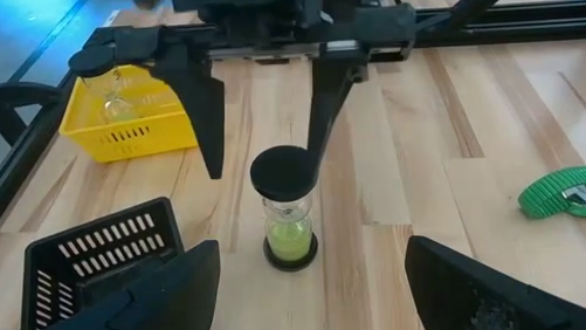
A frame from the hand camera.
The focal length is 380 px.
If the image were rotated 180 degrees, which side would the yellow tray located at (x=157, y=132) be on, right or left?
Answer:
Right
To tow the green tape measure toward the nearer side edge of the picture, do you pull it right?
Answer:
Yes
If a perception system reported the green tape measure's side relative to the gripper in the camera view with left and right swapped by a bug, which side would it report, right or left?
Answer:
Left
